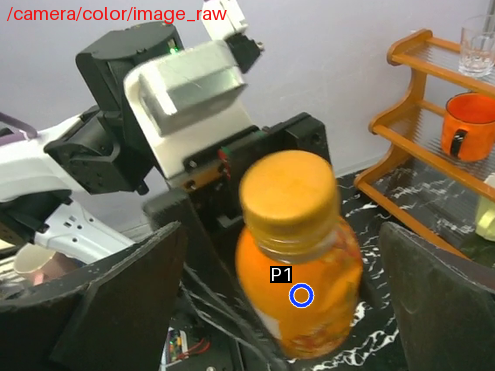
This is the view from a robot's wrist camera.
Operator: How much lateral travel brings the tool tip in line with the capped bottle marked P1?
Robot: right by 1.0 centimeters
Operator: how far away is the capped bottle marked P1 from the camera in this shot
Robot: 15.4 centimeters
